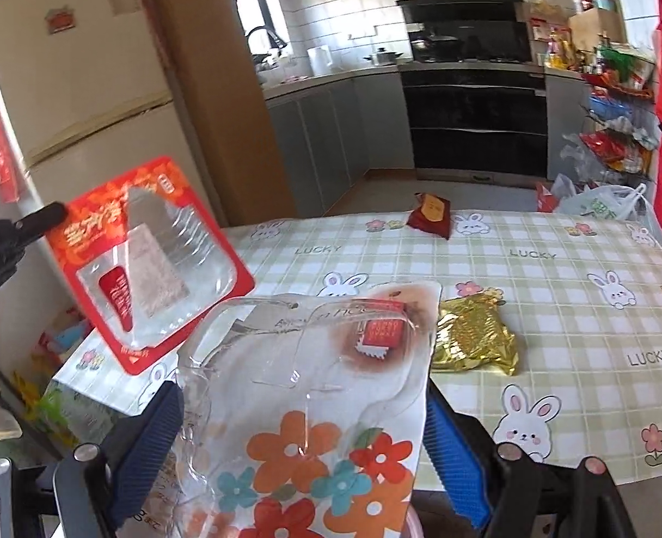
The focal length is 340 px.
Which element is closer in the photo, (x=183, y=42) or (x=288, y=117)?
(x=183, y=42)

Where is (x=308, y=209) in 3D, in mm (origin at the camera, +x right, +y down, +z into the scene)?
(-105, -290, 1629)

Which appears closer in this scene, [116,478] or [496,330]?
[116,478]

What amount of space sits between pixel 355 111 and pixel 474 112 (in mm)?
766

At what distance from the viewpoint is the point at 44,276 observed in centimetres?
100.1

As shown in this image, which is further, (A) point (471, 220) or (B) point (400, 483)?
(A) point (471, 220)

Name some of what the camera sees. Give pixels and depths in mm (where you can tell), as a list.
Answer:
- checked bunny cloth [596, 329]
- gold wrapper [473, 342]: 376 mm
- dark red packet [431, 215]: 652 mm
- oven [471, 110]: 1778 mm
- fridge [79, 90]: 554 mm
- loaded wire rack [615, 110]

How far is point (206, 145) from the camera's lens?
3.104 ft

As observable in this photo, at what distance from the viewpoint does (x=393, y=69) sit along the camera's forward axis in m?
1.816

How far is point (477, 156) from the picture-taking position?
1.936 m

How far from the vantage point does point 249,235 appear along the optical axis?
2.611 ft

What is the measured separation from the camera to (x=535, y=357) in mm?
355

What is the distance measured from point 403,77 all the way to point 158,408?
2.198 m

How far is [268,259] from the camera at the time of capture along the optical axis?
677 millimetres

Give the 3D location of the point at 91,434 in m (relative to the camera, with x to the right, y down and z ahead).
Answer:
(-0.823, 0.564, 0.839)

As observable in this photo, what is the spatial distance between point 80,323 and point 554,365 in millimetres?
1384

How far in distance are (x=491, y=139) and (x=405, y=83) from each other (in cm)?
63.1

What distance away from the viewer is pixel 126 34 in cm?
62.0
